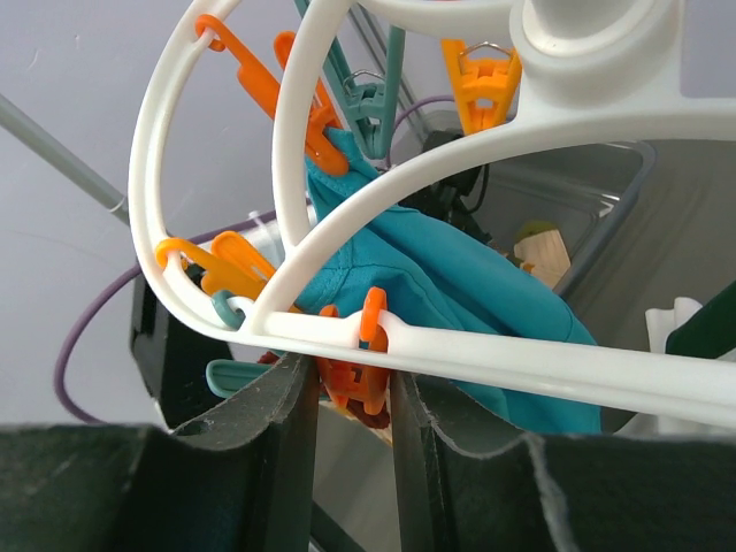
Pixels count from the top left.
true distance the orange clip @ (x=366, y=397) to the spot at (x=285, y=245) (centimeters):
5
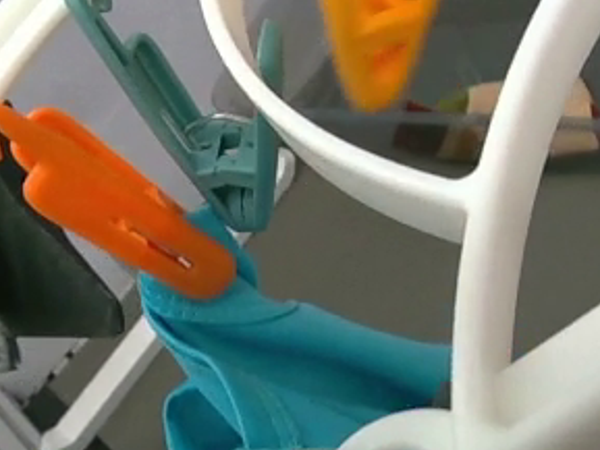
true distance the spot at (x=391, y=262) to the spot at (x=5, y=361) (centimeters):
49
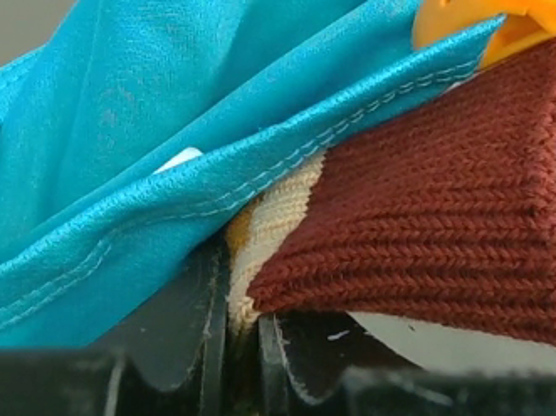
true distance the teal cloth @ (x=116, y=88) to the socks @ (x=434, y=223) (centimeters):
6
